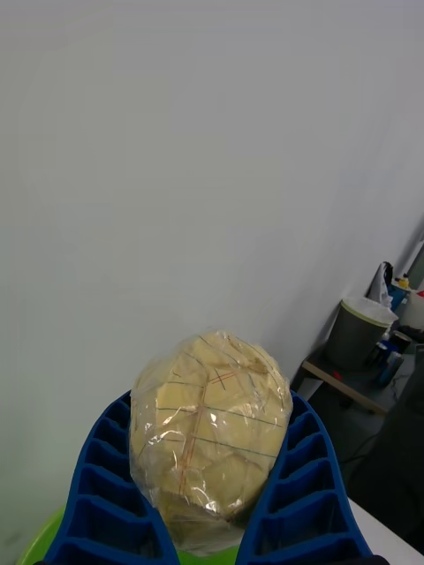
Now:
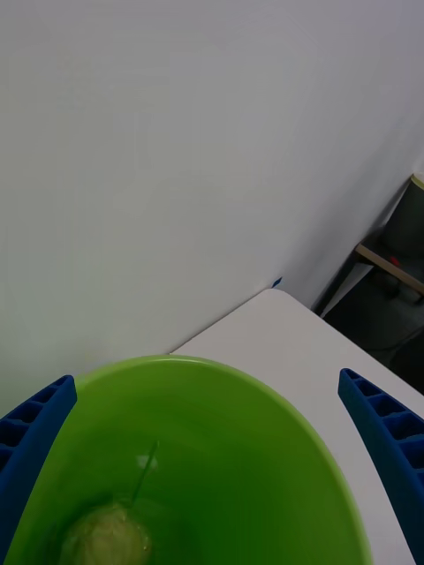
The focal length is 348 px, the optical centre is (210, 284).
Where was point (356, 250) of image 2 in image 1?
[303, 366]
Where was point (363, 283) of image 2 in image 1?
[319, 394]
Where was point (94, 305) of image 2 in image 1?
[75, 436]
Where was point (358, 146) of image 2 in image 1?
[285, 291]
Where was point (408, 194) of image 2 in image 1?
[340, 317]
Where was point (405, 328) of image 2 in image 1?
[362, 439]
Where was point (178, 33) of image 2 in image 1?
[149, 261]
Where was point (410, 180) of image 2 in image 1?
[340, 305]
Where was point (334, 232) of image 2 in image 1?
[277, 354]
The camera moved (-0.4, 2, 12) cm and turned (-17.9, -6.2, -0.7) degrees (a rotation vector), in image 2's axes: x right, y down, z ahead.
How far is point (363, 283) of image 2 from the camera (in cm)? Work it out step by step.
Match in image 1: (319, 394)
Lens distortion: small
With the camera's turn undone = (319, 394) rotated by (17.9, 6.2, 0.7) degrees = (355, 285)
Shift in x = 355 - 363 = -8 px, too small to triangulate
Estimated depth ≈ 228.9 cm
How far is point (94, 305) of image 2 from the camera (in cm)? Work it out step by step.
Match in image 1: (75, 436)
Lens distortion: small
With the camera's turn undone = (75, 436) rotated by (17.9, 6.2, 0.7) degrees = (124, 315)
Shift in x = 124 - 94 = 30 px
Pixels from centre = 124 - 210 = -86 px
Depth = (focal length * move right - pixels from centre * move ahead) / shift = (348 * (-0.4) - (-86) * 12) / 30 = (-139.2 - (-1032)) / 30 = 892.8 / 30 = 29.8 cm
